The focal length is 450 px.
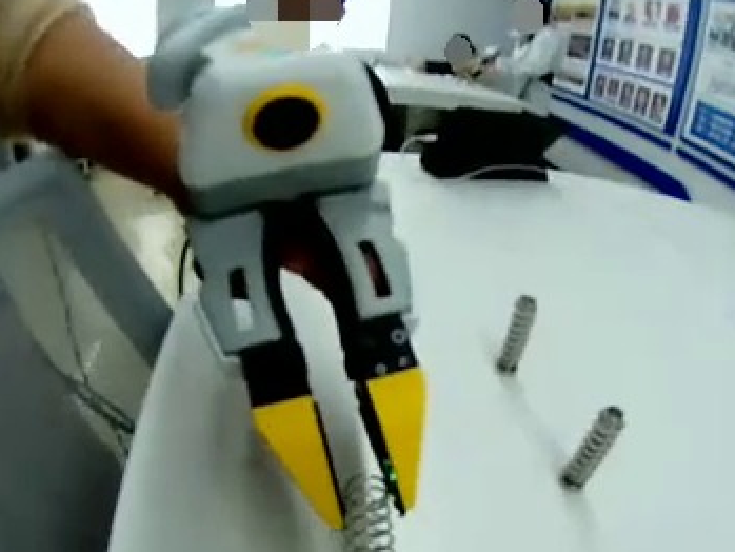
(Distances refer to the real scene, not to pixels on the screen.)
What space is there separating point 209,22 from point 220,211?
7.7cm

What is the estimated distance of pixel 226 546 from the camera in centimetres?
16.9

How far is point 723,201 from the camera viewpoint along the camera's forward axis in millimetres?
1931

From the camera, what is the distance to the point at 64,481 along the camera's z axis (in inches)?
7.69

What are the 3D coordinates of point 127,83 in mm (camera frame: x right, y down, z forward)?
(-150, -133, 237)

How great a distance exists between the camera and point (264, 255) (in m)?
0.170

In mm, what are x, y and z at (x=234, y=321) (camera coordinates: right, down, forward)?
(-47, 15, 151)

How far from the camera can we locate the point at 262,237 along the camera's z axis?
17.1 cm

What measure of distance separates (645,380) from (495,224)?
27.4 cm

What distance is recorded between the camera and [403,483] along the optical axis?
0.130 meters

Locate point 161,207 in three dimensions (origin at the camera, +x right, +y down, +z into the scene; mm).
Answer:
(-1299, -489, 2605)

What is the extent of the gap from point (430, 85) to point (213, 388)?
218.6 cm

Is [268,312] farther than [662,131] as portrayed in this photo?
No

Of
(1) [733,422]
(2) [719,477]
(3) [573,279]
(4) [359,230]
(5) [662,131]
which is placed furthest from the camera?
(5) [662,131]

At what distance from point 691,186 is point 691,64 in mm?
829

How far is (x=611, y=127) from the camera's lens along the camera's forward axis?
2.985 metres

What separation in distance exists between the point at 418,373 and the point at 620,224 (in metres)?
0.591

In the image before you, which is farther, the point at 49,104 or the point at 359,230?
the point at 49,104

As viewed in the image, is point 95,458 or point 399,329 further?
point 95,458

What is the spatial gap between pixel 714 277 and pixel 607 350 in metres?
0.361

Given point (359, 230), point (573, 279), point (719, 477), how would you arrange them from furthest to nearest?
point (573, 279) > point (719, 477) > point (359, 230)

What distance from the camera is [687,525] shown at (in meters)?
0.180

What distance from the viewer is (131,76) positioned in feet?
0.784
